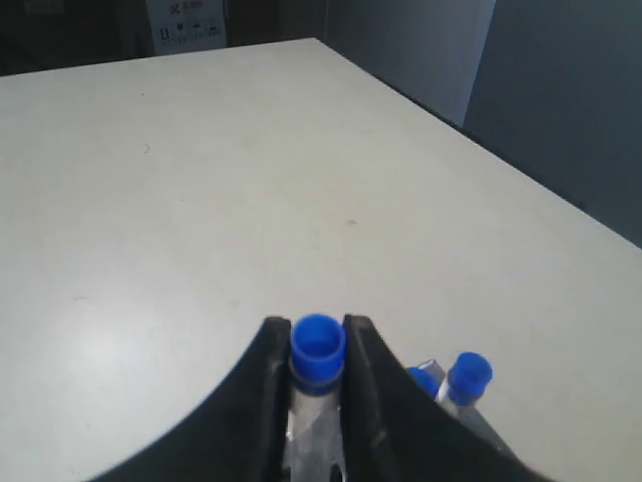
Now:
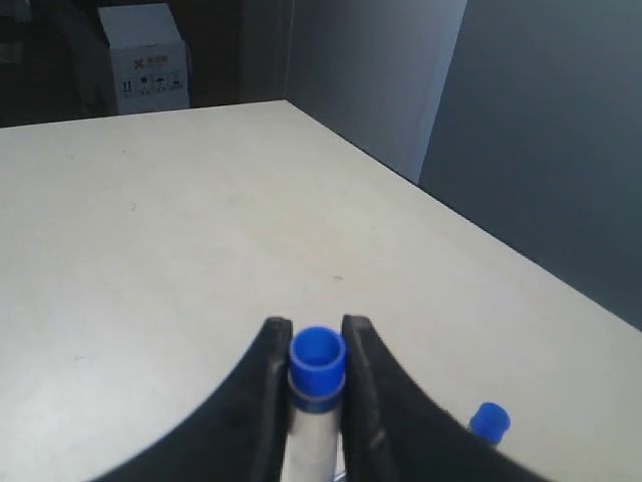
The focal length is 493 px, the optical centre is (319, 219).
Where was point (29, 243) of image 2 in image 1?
[44, 186]
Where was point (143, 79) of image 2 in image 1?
[180, 26]
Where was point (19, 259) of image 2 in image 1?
[33, 201]
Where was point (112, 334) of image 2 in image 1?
[117, 276]
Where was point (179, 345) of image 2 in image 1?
[181, 288]
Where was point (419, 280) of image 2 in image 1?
[441, 226]
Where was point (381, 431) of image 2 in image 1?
on the gripper
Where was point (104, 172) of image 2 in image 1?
[123, 115]
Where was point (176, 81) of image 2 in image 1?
[212, 27]
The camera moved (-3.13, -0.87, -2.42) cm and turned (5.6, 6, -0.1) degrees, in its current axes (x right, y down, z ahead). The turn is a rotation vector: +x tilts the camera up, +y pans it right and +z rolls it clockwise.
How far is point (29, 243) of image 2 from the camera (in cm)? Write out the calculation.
In image 1: (44, 186)
Lens distortion: small
Without the rotation = (44, 186) rotated by (-5.6, -6, 0.1) degrees = (-28, 233)
Shift in x = -28 - 29 = -57 px
Pixels from centre = -28 - 319 = -347 px
Depth = (focal length * move right - pixels from centre * move ahead) / shift = (493 * (-3.13) - (-347) * (-2.42)) / (-57) = (-1543.09 - 839.74) / (-57) = -2382.83 / (-57) = 41.8 cm
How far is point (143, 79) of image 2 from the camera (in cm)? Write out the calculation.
In image 1: (180, 26)
Lens distortion: small
Without the rotation = (180, 26) rotated by (-5.6, -6, 0.1) degrees = (128, 74)
Shift in x = 128 - 143 = -15 px
Pixels from centre = 128 - 319 = -191 px
Depth = (focal length * move right - pixels from centre * move ahead) / shift = (493 * (-3.13) - (-191) * (-2.42)) / (-15) = (-1543.09 - 462.22) / (-15) = -2005.31 / (-15) = 133.7 cm
